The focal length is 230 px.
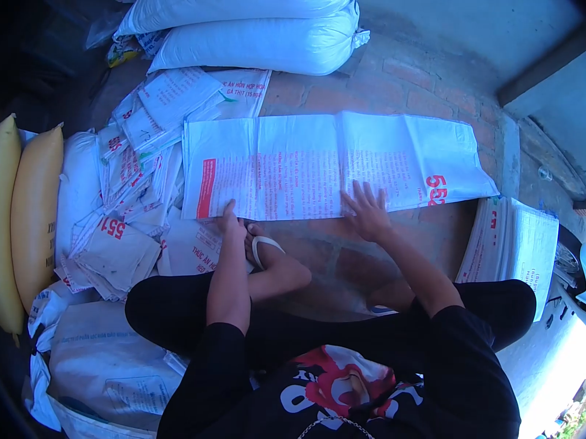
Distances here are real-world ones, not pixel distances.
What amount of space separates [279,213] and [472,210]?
2.205ft

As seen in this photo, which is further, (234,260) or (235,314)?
(234,260)

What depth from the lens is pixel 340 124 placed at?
0.648 meters

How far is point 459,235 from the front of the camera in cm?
61.7

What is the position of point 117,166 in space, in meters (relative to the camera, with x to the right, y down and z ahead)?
(-0.680, -0.207, 0.651)

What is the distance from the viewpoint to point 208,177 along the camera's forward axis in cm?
69.7

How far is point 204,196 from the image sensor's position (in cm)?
67.4

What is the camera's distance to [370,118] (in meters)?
0.637

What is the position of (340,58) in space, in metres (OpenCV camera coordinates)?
(0.134, -0.484, 0.533)

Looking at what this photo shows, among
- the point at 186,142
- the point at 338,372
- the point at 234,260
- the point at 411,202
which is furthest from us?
the point at 186,142

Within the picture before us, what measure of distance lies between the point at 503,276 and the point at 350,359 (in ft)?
1.523

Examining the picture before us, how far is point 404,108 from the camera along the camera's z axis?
651 mm

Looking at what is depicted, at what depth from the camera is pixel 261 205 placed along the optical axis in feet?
2.244

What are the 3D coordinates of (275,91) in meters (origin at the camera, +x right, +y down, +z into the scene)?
(-0.068, -0.453, 0.700)

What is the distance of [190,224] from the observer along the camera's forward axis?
0.681 metres

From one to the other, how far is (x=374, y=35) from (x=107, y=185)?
121.4 centimetres

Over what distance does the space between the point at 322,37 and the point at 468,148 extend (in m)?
0.637

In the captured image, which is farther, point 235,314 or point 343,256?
point 343,256

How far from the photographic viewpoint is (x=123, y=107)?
0.728 meters

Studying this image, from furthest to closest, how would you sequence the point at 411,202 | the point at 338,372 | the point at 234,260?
the point at 411,202 > the point at 234,260 > the point at 338,372

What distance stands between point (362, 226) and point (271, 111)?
0.484m

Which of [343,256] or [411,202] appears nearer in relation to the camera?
[411,202]

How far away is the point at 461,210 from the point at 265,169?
67.2 centimetres
